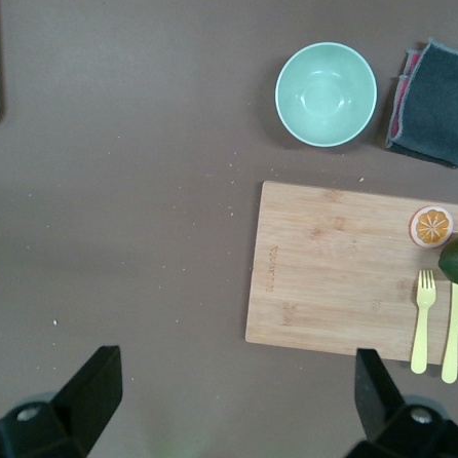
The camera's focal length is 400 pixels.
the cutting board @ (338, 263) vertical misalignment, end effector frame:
0.055 m down
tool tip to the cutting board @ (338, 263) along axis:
0.385 m
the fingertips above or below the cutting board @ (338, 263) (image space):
Below
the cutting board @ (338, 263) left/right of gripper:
Right
